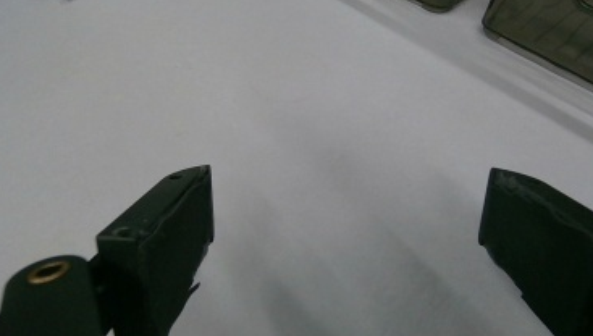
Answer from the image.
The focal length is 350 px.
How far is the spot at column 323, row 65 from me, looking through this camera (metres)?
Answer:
Seen from the camera, the spot at column 323, row 65 lies at a depth of 0.178 m.
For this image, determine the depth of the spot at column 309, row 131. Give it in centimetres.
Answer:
Along the camera's viewing axis, the spot at column 309, row 131 is 15.4 cm out.
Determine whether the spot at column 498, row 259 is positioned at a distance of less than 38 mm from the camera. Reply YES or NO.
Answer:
NO.
